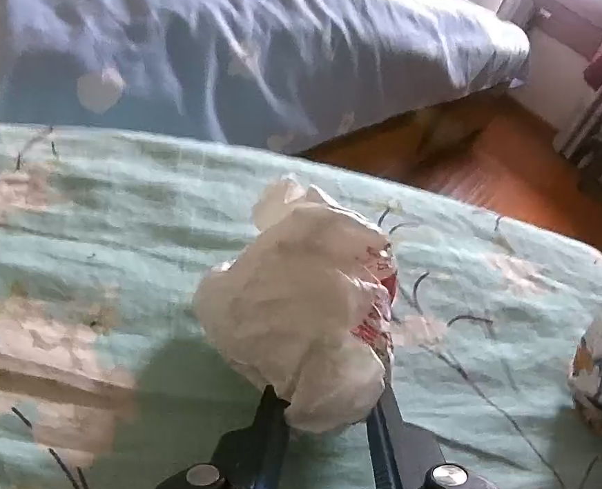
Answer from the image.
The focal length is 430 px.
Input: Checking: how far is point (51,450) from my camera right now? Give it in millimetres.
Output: The z-distance from the camera to point (51,450) is 99 mm.
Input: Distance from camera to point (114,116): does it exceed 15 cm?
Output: yep
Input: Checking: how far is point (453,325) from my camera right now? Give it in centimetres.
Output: Point (453,325) is at a depth of 17.6 cm.
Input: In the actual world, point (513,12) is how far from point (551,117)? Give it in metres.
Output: The 3D distance between point (513,12) and point (551,117) comes to 0.936 m.
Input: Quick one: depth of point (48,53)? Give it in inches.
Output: Point (48,53) sits 9.4 in from the camera.
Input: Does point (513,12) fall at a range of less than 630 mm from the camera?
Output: nope
